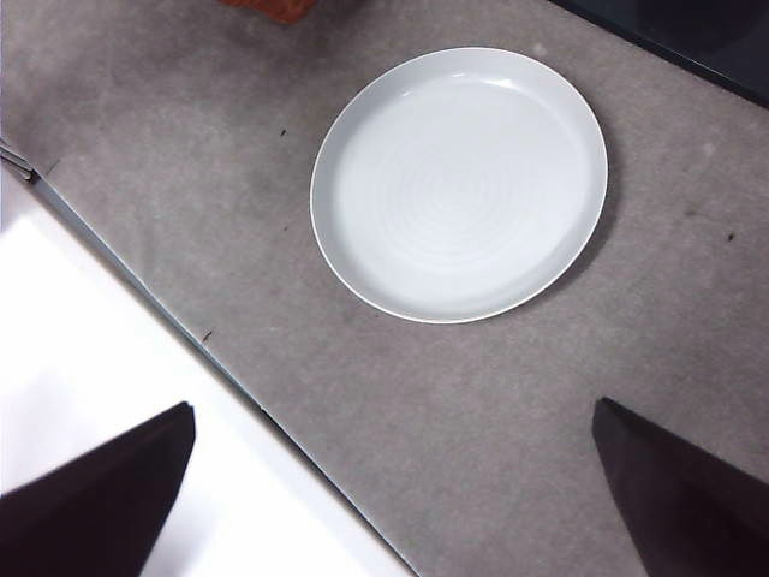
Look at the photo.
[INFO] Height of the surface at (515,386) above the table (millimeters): 0
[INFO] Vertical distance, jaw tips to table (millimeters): 202
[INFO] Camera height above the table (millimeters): 324
